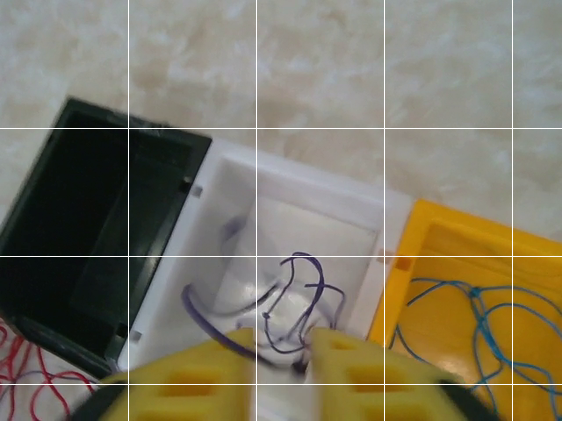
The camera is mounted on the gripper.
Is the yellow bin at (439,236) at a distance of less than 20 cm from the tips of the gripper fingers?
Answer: yes
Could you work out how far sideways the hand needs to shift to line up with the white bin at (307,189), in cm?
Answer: 1.6 cm to the right
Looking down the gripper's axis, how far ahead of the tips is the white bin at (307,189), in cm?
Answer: 12.7 cm
